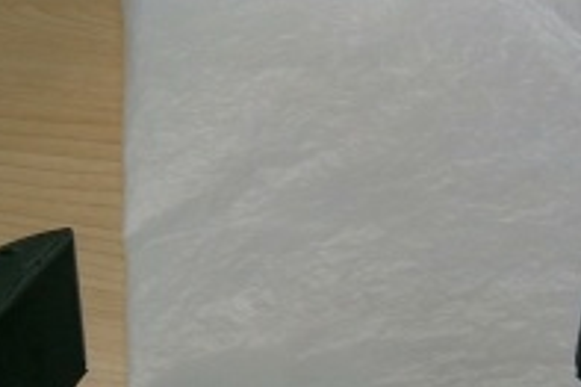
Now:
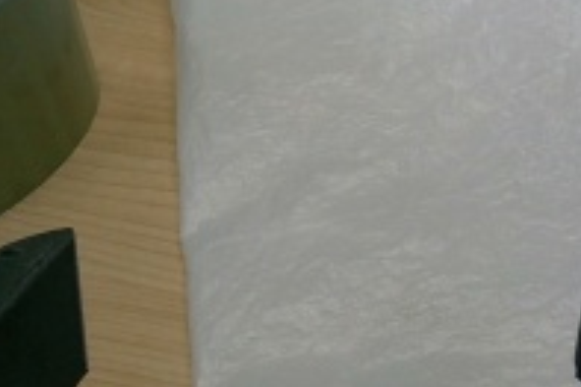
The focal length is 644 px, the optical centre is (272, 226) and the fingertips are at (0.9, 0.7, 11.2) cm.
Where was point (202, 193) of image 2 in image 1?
[144, 192]
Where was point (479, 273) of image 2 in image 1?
[414, 258]
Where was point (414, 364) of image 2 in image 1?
[346, 353]
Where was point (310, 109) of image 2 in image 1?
[254, 104]
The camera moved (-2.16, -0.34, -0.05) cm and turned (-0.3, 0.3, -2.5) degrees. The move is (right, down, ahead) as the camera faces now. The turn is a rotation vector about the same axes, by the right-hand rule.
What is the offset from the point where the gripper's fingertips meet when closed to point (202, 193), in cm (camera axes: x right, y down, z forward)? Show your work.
Match in image 1: (144, 192)
Lens distortion: small
With the camera's turn undone = (144, 192) rotated by (0.3, -0.3, 2.5) degrees = (142, 183)
Shift in x = 142 - 202 = -60 px
Pixels from centre = 142 - 272 = -130 px
Depth = (focal length · move right - pixels from centre · move ahead) / shift = (644 · (-2.16) - (-130) · (-0.05)) / (-60) = (-1391.04 - 6.5) / (-60) = -1397.54 / (-60) = 23.3 cm
Right of the camera = (x - centre x) · depth / focal length = (202 - 272) · 23.3 / 644 = -2.5 cm
Down from the camera = (y - centre y) · depth / focal length = (193 - 226) · 23.3 / 644 = -1.2 cm
From the fingertips = (right, down, depth) - fingertips = (-2.5, -1.2, 23.3) - (0.9, 0.7, 11.2) = (-3.4, -1.9, 12.1) cm
Between the fingers? no
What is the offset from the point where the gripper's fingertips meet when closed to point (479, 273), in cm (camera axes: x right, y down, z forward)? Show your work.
Match in image 1: (414, 258)
Lens distortion: small
With the camera's turn undone = (414, 258) rotated by (0.3, -0.3, 2.5) degrees = (409, 261)
Shift in x = 409 - 479 = -70 px
Pixels from centre = 409 - 272 = 137 px
Depth = (focal length · move right - pixels from centre · move ahead) / shift = (644 · (-2.16) - 137 · (-0.05)) / (-70) = (-1391.04 - (-6.85)) / (-70) = -1384.19 / (-70) = 19.8 cm
Right of the camera = (x - centre x) · depth / focal length = (479 - 272) · 19.8 / 644 = 6.4 cm
Down from the camera = (y - centre y) · depth / focal length = (273 - 226) · 19.8 / 644 = 1.4 cm
From the fingertips = (right, down, depth) - fingertips = (6.4, 1.4, 19.8) - (0.9, 0.7, 11.2) = (5.5, 0.7, 8.6) cm
Between the fingers? no
